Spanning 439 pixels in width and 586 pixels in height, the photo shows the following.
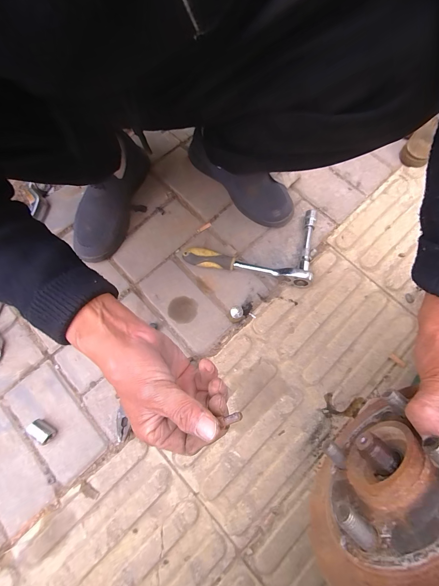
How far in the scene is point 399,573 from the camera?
136 mm

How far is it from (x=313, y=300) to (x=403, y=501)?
37.7 cm

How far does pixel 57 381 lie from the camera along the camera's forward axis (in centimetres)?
47.2

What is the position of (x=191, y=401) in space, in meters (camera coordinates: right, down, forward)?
(-0.023, 0.088, 0.209)

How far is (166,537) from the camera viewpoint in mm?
401

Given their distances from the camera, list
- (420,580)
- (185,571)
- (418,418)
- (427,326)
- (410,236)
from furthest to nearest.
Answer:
(410,236), (185,571), (427,326), (418,418), (420,580)

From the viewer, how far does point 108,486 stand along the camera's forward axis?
1.381 ft

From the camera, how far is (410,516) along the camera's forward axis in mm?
153

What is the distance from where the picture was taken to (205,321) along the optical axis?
0.500 metres

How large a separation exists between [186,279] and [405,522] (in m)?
0.447

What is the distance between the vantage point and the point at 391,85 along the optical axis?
204 mm

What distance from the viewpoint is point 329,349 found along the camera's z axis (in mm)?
481

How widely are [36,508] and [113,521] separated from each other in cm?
12.7

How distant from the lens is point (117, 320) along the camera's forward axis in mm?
251

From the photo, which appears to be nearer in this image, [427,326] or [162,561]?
[427,326]

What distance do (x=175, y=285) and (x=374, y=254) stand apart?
0.416m

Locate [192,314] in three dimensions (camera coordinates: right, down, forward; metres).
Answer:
(-0.053, 0.041, 0.504)

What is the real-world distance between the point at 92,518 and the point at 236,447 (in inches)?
10.00

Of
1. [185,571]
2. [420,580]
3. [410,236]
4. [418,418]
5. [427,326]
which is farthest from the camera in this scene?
[410,236]

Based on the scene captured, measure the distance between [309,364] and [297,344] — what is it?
0.040m

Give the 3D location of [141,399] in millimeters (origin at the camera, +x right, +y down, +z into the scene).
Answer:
(-65, 88, 213)

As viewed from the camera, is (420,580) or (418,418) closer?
(420,580)
